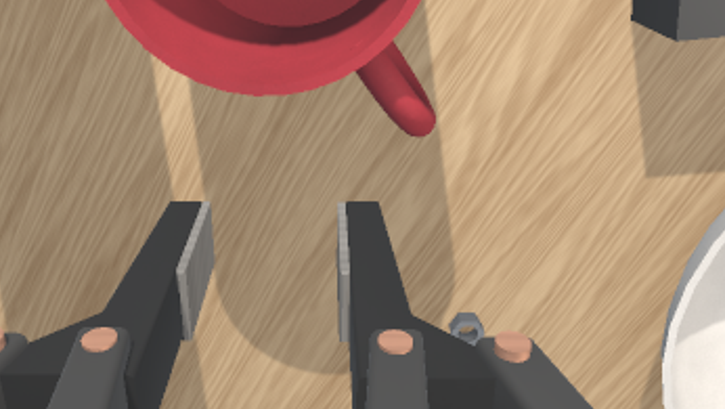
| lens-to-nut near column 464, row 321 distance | 296 millimetres. |
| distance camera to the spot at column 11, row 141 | 262 millimetres. |
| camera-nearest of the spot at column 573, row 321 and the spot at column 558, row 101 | The spot at column 558, row 101. |
